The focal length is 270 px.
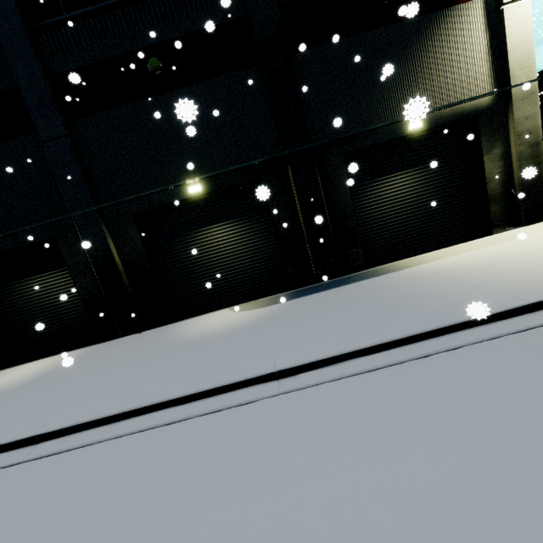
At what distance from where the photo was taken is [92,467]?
4480 millimetres

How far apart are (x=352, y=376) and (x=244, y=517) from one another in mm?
2699

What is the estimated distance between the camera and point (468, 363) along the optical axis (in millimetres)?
4402

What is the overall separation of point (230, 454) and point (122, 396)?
338 cm

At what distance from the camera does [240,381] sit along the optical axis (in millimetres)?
5312

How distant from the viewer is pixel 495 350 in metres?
4.52

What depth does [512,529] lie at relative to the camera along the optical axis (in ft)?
7.64

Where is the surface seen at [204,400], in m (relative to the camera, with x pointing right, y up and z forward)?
(-1.29, -2.51, 5.27)

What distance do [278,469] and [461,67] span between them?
1294 centimetres

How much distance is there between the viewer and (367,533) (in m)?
2.58

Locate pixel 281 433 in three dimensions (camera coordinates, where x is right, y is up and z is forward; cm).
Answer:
(15, -242, 406)

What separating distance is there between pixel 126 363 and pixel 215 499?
568cm

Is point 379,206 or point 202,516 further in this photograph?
point 379,206

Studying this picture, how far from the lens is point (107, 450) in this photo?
480 centimetres

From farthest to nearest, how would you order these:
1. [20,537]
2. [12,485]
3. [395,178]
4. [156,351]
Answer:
1. [395,178]
2. [156,351]
3. [12,485]
4. [20,537]

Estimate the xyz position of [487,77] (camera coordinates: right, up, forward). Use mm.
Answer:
(7500, 6733, 9430)

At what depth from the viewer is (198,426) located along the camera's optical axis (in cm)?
473

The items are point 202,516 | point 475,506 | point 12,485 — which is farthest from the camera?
point 12,485

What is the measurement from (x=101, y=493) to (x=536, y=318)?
7.72 metres

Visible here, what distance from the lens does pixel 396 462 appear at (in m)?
3.17

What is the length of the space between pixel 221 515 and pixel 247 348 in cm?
361

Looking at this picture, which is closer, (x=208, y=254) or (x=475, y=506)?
(x=475, y=506)

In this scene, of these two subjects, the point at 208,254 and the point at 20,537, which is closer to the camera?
the point at 20,537
